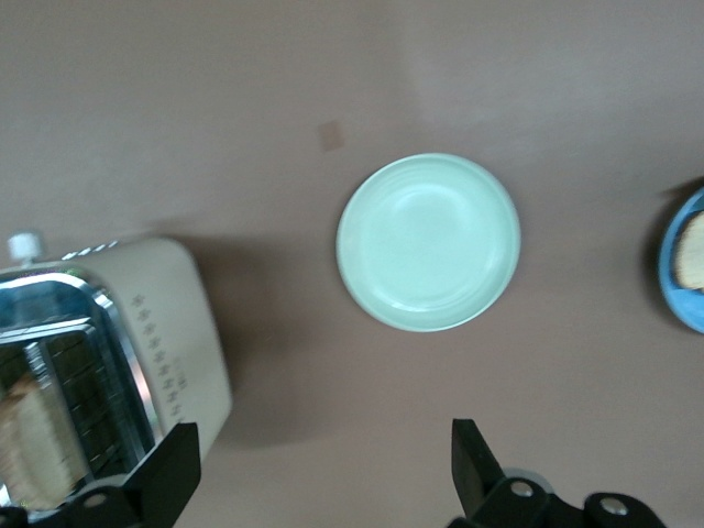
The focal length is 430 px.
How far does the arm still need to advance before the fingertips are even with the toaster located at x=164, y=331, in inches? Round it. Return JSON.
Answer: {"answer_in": 9}
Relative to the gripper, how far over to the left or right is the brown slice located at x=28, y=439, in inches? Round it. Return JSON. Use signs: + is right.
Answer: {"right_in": -9}
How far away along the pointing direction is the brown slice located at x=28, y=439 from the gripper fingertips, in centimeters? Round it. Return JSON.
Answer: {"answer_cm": 15}
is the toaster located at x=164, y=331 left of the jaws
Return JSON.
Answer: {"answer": true}
